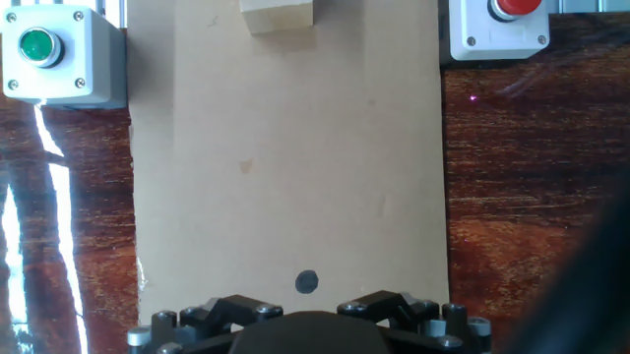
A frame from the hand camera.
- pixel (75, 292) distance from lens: 16.4 in
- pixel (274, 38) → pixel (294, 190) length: 5.6 in
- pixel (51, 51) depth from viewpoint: 13.2 in
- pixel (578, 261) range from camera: 16.8 in
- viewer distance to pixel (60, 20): 13.6 in
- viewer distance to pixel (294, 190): 16.5 in
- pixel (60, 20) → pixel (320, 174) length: 9.7 in
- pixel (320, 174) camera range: 16.5 in
